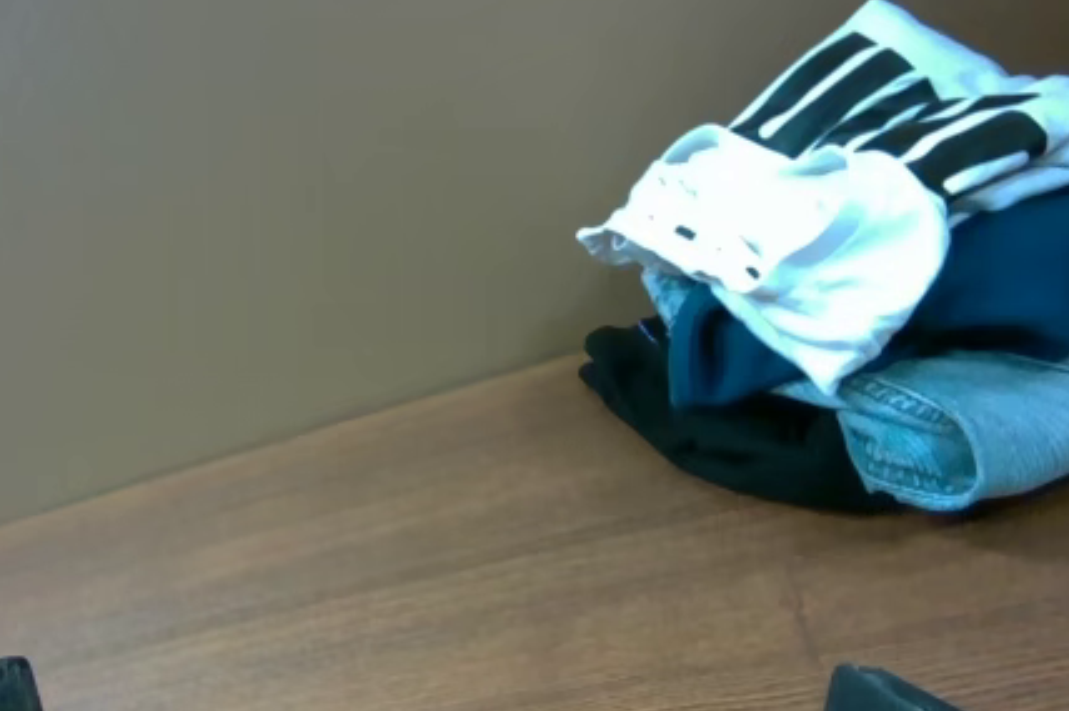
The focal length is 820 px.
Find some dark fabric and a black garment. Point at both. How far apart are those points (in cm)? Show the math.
Dark fabric: pixel (1062, 256), depth ≈ 32.6 cm
Black garment: pixel (762, 444), depth ≈ 37.5 cm
Offset in the image plane ≈ 13.0 cm
Depth offset = 37.5 - 32.6 = 4.9 cm
Distance = sqrt(offset in the image plane^2 + depth offset^2) = sqrt(13.0^2 + 4.9^2) = 13.9 cm
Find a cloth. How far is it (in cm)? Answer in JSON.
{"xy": [972, 426], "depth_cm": 30.3}
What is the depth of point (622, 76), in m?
0.529
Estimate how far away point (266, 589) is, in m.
0.482
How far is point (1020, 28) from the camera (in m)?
0.510
